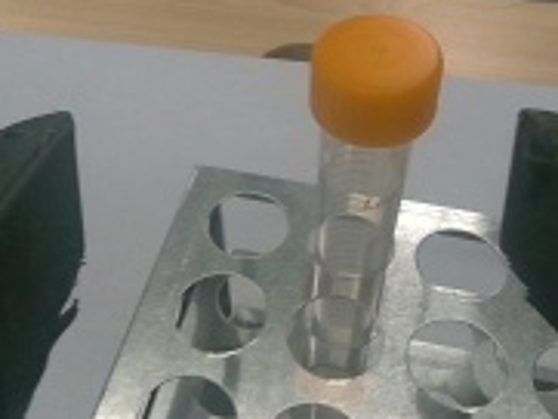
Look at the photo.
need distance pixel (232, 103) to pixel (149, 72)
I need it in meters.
about 0.044m
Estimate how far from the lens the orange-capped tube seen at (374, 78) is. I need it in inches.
about 4.0in
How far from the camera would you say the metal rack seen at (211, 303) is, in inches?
about 5.6in
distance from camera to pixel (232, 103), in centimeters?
about 28.9cm
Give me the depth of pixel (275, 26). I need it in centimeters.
about 36.0cm
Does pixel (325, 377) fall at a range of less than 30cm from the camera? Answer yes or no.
yes
